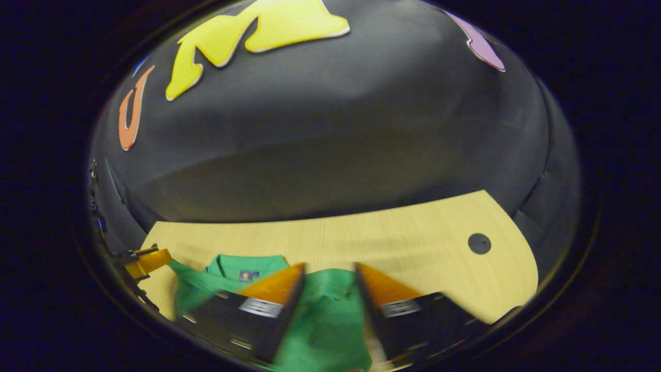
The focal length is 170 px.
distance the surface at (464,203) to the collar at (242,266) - 18.5in
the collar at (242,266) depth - 9.2in
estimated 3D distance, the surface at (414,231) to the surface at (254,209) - 12.3in
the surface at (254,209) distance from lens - 12.3in
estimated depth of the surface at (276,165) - 9.8in
